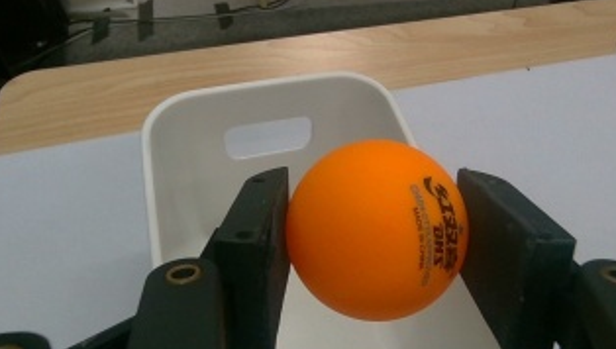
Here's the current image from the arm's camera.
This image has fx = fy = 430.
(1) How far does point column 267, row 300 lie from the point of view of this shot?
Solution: 0.077 meters
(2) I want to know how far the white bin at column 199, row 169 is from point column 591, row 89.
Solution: 0.311 meters
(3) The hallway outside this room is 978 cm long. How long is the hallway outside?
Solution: The hallway outside is 978 cm long.
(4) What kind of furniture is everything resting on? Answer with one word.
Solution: Table
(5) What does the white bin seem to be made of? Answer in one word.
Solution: Plastic
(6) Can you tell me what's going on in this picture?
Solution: A dark gripper is holding an orange ball with black printing between its two jaws. Below it is a white bin with a slot-shaped handle hole, sitting on a pale covering over a light wooden tabletop. Some cables can be seen in the dim area beyond the edge.
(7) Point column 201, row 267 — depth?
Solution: 0.073 meters
